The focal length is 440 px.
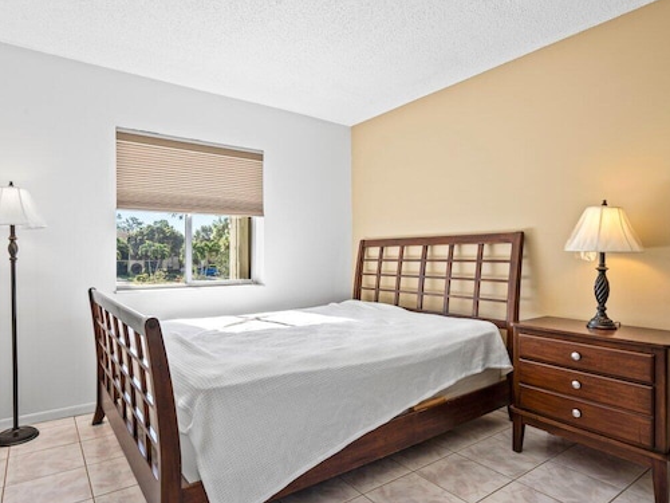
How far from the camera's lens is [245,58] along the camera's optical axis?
308 centimetres

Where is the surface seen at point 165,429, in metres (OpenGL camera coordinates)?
(-0.58, -0.61, -1.51)

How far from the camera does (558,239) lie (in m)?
2.87

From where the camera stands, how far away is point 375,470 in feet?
7.58

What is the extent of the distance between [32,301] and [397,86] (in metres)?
3.12

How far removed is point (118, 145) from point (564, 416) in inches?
136

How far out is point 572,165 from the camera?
2.79 m

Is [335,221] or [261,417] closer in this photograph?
[261,417]

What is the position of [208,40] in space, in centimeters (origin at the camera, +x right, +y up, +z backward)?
(-82, 136, -283)

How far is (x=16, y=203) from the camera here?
2.59 meters

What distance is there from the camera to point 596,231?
2.30m

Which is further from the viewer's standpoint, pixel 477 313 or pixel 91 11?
pixel 477 313

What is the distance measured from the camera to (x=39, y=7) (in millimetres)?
2502

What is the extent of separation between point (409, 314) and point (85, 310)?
93.7 inches

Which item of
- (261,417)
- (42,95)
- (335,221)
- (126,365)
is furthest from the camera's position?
(335,221)

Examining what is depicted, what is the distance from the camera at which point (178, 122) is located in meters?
3.56

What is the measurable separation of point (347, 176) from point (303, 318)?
1.96 metres

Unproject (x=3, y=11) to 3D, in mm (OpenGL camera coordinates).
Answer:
(-1902, 1377, -2541)

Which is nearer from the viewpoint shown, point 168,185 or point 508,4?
point 508,4

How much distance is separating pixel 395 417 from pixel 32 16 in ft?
10.1

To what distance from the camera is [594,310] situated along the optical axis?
267 centimetres

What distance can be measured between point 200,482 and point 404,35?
8.78ft

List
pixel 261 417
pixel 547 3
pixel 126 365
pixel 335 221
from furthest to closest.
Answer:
pixel 335 221, pixel 547 3, pixel 126 365, pixel 261 417
